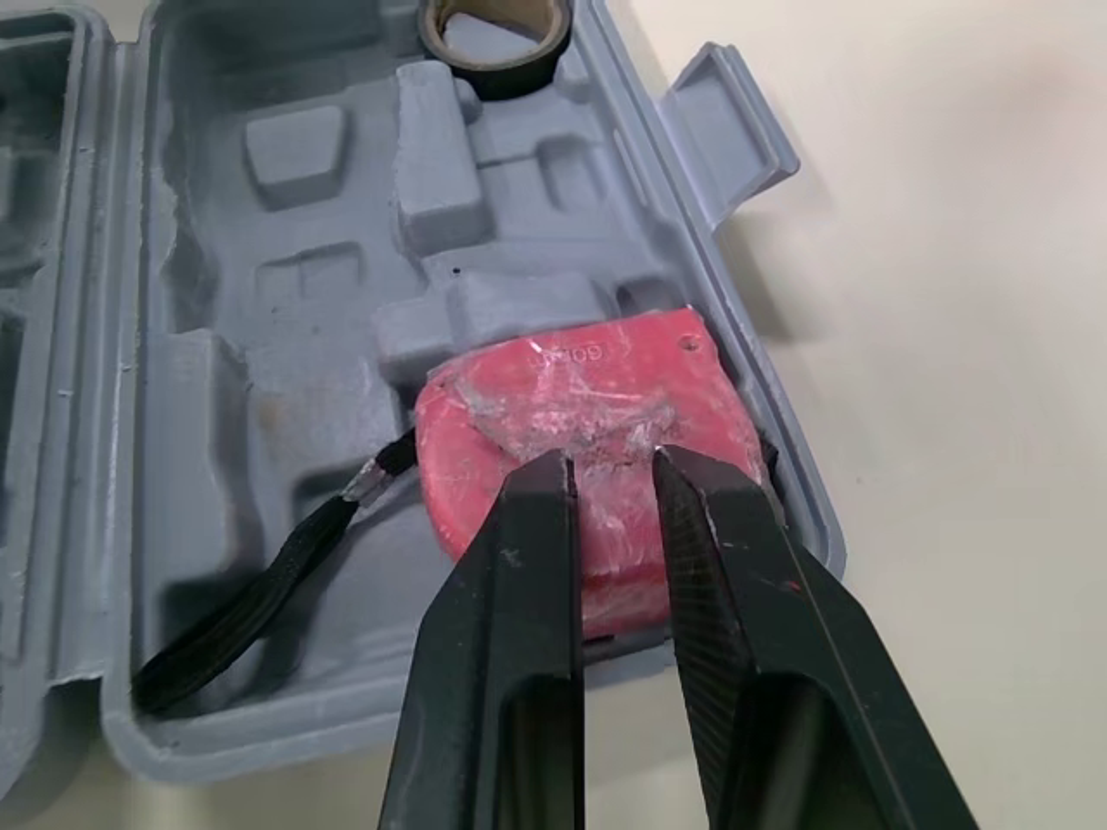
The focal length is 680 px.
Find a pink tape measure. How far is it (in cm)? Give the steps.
Location: (587, 407)
Edges: (560, 331), (630, 631)
Apparent size = sqrt((630 - 560)**2 + (631 - 331)**2) = 308 px
Physical size ~ 5.4 cm
Depth = focal length * physical size / apparent size = 680 * 5.4 / 308 = 11.9 cm
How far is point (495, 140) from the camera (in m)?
0.17
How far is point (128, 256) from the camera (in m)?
0.14
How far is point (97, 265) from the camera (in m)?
0.14
